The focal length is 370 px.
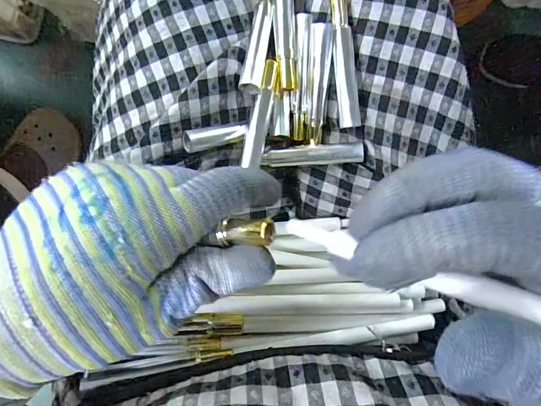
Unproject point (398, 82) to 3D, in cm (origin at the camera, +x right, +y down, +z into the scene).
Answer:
(8.8, -8.3, 24.7)

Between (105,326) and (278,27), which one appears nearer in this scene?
(105,326)

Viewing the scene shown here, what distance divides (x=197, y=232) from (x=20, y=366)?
0.252ft

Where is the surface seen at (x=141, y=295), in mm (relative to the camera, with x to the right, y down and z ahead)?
(-49, 35, 143)

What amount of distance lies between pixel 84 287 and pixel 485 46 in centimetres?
74.9

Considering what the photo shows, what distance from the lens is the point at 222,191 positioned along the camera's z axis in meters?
0.151

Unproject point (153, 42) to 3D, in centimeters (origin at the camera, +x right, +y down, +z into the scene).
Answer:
(-7.8, -10.7, 24.4)

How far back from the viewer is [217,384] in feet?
0.582

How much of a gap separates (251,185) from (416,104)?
0.502ft

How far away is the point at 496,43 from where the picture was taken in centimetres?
64.6

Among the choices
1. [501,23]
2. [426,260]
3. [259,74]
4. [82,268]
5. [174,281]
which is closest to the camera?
[426,260]

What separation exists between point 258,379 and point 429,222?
0.377 ft

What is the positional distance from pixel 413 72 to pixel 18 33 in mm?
603

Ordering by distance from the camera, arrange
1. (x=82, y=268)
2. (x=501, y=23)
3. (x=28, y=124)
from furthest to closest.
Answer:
(x=501, y=23) > (x=28, y=124) > (x=82, y=268)

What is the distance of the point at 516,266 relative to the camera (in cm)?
10.4

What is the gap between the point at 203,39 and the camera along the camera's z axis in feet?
0.794

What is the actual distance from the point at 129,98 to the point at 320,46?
134mm

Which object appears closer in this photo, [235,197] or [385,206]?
[385,206]

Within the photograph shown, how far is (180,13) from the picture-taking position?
0.780 ft

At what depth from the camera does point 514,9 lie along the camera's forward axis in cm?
60.3

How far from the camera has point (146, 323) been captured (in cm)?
14.6

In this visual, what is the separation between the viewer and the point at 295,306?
0.242m
